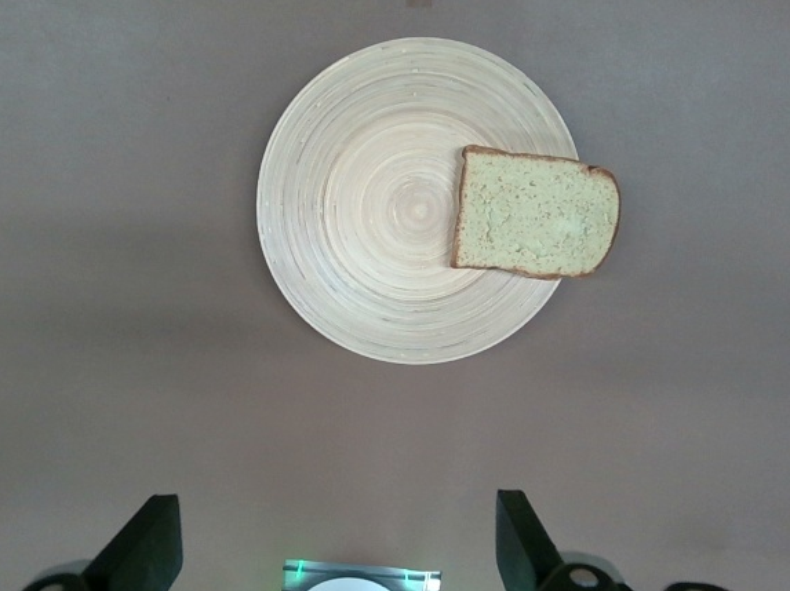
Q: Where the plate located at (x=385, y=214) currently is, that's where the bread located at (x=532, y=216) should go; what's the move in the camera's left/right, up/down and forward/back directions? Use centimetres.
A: left 13.3 centimeters, up 0.9 centimeters and forward 4.1 centimeters
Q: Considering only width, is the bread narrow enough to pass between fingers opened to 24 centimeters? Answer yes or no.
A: yes
